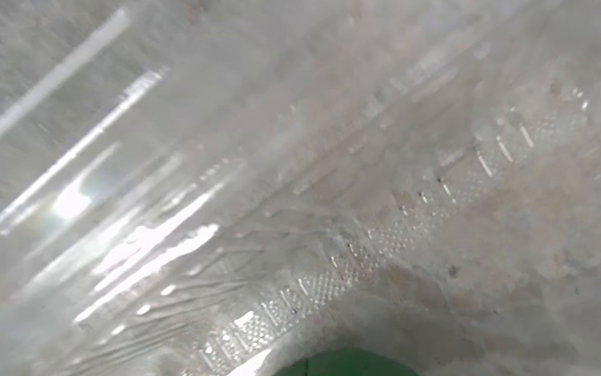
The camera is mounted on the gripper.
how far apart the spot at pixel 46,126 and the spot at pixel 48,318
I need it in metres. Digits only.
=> 0.05
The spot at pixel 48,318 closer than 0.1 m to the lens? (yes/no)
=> No
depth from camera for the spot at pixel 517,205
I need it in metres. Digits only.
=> 0.13
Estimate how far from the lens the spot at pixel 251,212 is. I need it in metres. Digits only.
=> 0.15
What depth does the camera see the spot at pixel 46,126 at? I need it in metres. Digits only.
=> 0.16
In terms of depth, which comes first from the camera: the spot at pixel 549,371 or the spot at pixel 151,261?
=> spot at pixel 549,371
